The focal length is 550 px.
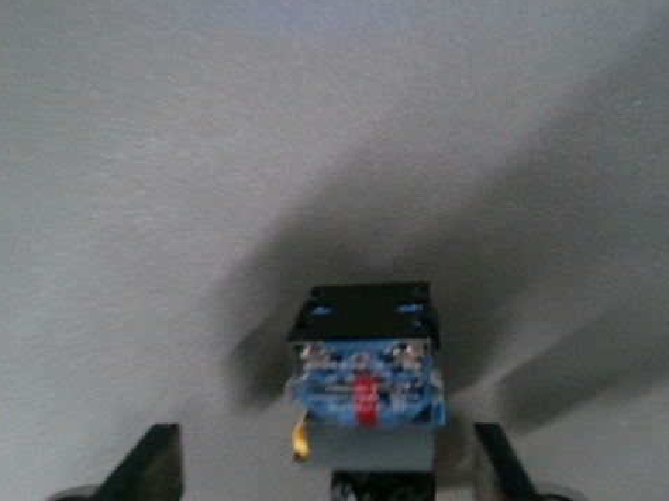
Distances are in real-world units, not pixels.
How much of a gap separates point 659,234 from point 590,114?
35mm

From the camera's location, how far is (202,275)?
5.98 inches

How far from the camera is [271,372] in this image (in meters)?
0.162

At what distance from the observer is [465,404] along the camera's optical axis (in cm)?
15.7

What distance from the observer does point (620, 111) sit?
0.121m

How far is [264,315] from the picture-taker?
6.08 inches

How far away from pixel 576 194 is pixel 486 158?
24mm

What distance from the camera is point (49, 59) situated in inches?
5.30

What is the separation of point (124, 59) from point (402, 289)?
89 mm

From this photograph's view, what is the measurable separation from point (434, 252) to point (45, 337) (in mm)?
120

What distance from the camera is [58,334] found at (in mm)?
166

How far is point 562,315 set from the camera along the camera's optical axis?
14.2 cm

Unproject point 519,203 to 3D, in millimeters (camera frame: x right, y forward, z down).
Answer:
(45, 132, -12)

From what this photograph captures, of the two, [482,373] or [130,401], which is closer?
[482,373]

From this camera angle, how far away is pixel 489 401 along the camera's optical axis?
155 millimetres

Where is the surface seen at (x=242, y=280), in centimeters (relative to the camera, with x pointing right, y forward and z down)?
(-2.5, 15.1, 0.8)

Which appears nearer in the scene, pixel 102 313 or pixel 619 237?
pixel 619 237

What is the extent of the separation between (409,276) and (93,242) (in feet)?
0.286

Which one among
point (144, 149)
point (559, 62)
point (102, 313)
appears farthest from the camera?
point (102, 313)

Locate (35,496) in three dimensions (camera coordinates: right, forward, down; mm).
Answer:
(-106, 195, 88)

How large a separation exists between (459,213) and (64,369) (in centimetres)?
13.0

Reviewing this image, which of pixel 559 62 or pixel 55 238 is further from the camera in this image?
pixel 55 238

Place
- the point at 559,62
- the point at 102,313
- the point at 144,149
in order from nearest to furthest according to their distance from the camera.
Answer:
the point at 559,62, the point at 144,149, the point at 102,313
